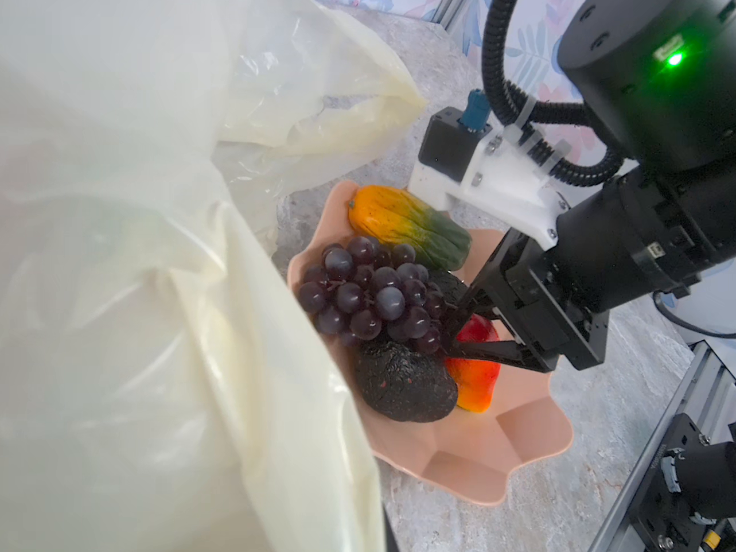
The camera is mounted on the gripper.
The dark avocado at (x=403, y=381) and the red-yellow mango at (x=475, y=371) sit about 2.8 inches from each other.
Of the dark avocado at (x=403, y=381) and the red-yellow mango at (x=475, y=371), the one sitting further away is the red-yellow mango.
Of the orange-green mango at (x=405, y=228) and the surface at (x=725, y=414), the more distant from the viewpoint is the surface at (x=725, y=414).
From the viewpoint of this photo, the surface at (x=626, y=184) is 7.4 inches away.
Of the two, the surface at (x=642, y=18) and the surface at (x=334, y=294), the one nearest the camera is the surface at (x=642, y=18).
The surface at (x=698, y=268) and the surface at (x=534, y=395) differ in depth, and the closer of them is the surface at (x=698, y=268).
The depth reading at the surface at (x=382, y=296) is 9.7 inches.
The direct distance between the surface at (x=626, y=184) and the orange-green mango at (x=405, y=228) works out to 6.1 inches.
